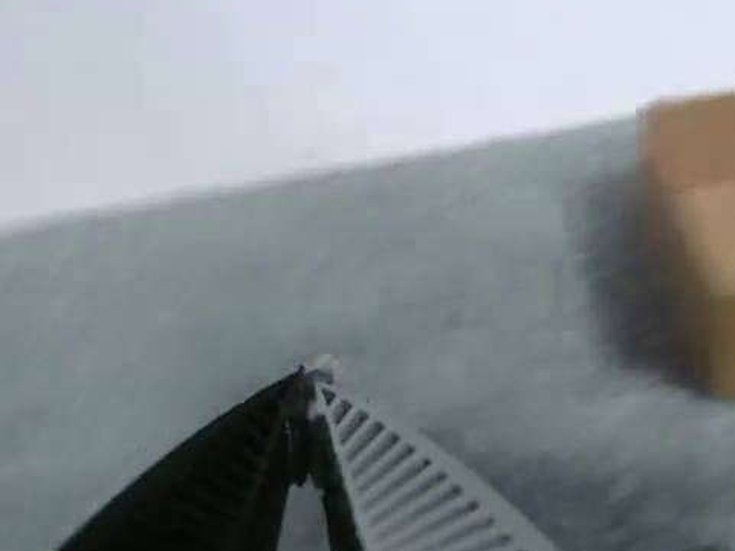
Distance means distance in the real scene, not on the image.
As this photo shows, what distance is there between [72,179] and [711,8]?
421 mm

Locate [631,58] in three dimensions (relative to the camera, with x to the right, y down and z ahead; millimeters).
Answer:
(158, -130, 422)

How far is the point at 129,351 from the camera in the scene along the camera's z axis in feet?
1.146

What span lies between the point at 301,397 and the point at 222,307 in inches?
9.81

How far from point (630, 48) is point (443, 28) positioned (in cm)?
11.1

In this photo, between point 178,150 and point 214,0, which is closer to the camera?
point 214,0

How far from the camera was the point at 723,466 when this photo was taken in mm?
228

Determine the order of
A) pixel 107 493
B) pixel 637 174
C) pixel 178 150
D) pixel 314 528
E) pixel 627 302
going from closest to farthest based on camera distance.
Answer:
1. pixel 314 528
2. pixel 107 493
3. pixel 627 302
4. pixel 637 174
5. pixel 178 150

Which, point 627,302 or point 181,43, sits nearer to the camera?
point 627,302

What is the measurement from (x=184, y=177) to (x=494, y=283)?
0.822 feet

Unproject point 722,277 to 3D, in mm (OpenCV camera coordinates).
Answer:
(114, 1, 226)

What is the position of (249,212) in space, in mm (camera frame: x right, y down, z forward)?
(-77, -41, 451)

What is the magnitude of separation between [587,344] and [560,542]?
0.094 metres

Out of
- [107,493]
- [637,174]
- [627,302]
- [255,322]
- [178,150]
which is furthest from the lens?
[178,150]

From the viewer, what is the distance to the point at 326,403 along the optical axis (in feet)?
0.405

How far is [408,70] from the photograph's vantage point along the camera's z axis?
1.410 ft

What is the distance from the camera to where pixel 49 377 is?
1.130ft

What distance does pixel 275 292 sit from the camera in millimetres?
367

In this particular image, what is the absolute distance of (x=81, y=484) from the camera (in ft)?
0.914

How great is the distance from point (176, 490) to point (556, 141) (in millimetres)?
392

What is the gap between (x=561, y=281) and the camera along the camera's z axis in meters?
0.325

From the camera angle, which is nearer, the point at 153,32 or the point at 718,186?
the point at 718,186

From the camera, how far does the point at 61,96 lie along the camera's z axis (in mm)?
446
